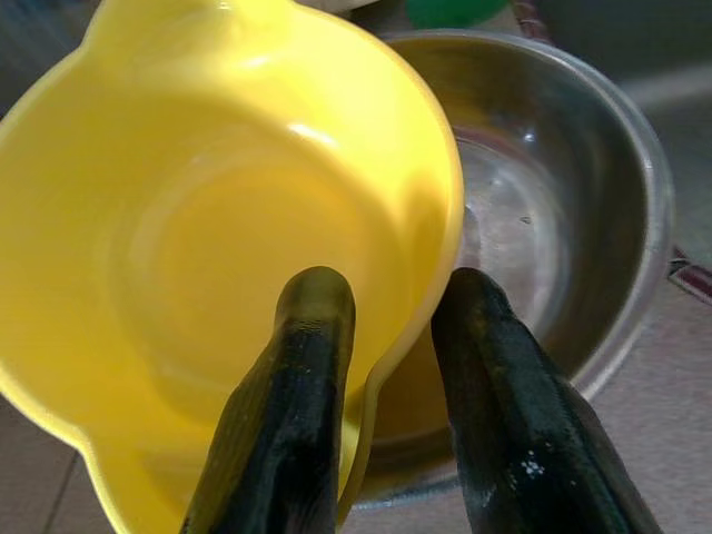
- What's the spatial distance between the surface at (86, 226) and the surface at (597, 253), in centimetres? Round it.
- 16 cm
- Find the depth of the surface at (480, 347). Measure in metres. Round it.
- 0.07 m
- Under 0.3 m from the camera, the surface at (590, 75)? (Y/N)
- Y
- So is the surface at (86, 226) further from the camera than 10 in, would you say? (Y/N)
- N
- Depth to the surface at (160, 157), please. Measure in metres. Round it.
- 0.15 m
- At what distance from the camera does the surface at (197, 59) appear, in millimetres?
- 137 mm
